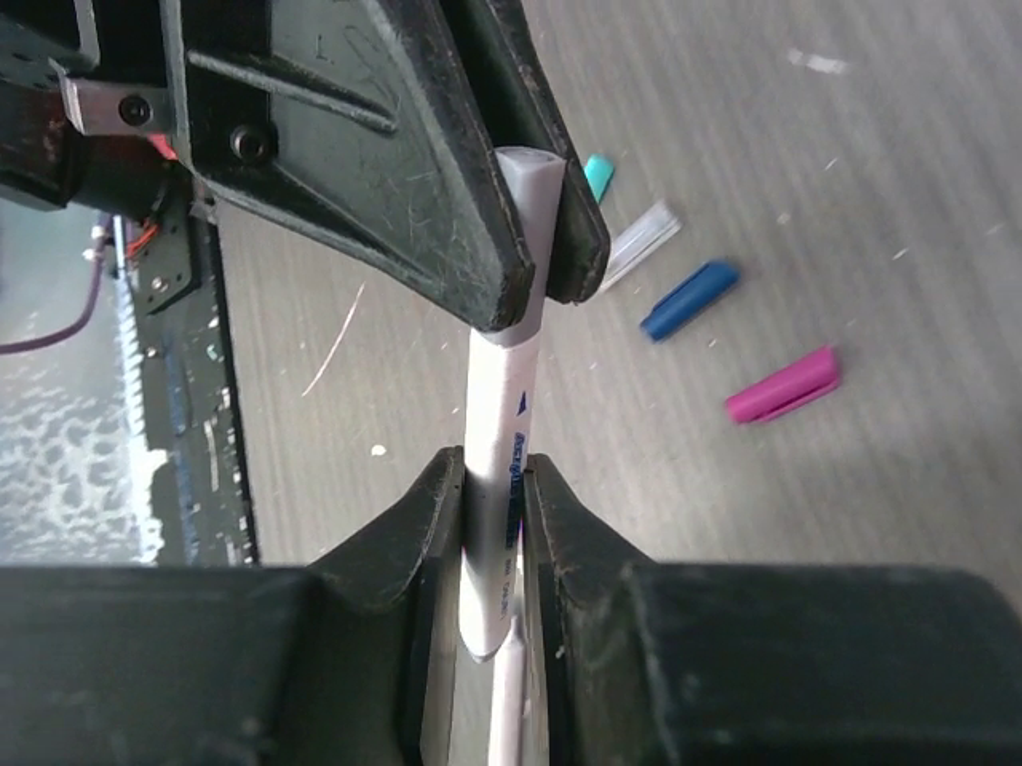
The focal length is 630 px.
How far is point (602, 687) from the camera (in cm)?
5.0
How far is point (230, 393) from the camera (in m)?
0.43
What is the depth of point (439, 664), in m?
0.08
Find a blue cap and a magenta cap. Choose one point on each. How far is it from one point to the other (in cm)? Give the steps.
Blue cap: pixel (714, 278), depth ≈ 24.2 cm
Magenta cap: pixel (792, 386), depth ≈ 22.5 cm
Gap across the image ≈ 4.8 cm
Depth gap = 24.2 − 22.5 = 1.7 cm
Distance = √(gap across the image² + depth gap²) = √(4.8² + 1.7²) = 5.1 cm
